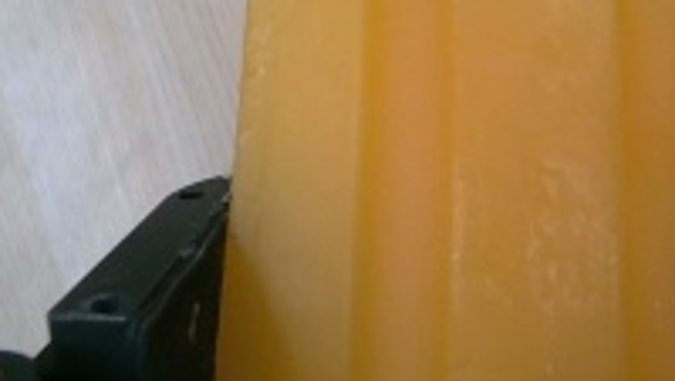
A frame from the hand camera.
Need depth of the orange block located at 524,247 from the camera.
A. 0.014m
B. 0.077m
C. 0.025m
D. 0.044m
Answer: B
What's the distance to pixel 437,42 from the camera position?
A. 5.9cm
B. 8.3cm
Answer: B
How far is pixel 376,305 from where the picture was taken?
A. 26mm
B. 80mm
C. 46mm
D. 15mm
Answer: B
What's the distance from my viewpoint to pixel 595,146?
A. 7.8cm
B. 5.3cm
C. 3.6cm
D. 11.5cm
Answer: A
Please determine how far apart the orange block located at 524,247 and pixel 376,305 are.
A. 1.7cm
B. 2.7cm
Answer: A
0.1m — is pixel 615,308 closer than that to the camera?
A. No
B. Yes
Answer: B
